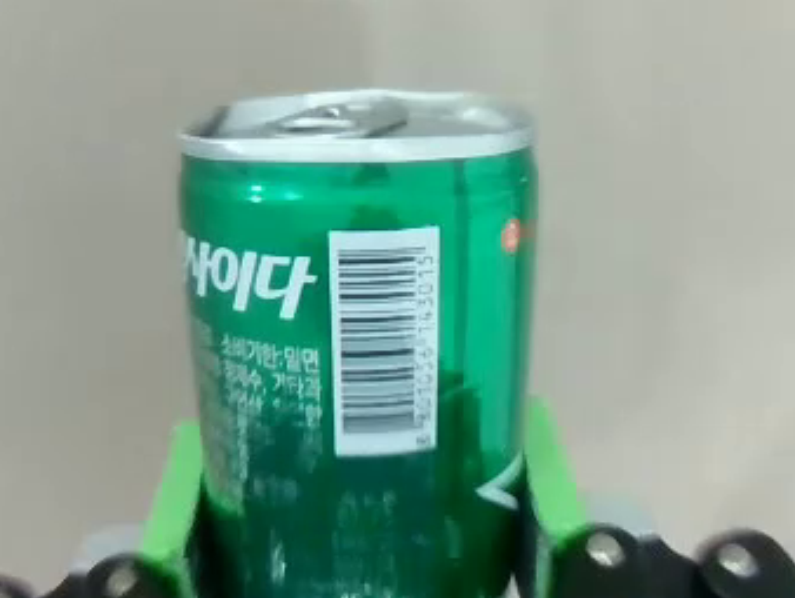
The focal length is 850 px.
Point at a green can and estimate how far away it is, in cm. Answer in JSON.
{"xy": [356, 224], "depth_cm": 10.1}
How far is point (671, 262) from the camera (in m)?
0.221
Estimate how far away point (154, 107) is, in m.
0.188
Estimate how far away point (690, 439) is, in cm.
24.2
